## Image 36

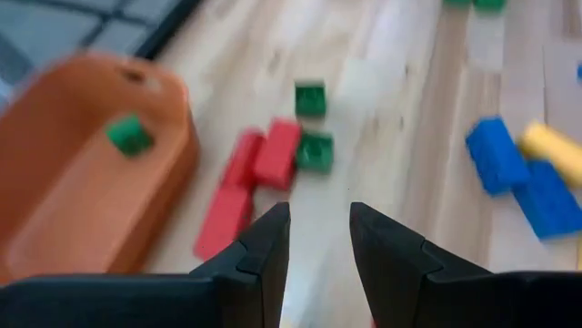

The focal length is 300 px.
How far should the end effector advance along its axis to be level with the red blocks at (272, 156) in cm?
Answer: 15.4
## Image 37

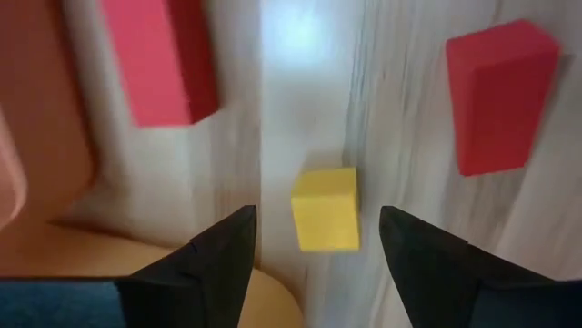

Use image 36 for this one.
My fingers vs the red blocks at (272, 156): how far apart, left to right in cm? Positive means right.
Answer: -3.0
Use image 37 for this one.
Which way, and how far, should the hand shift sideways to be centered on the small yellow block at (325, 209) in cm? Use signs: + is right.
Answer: 0.4
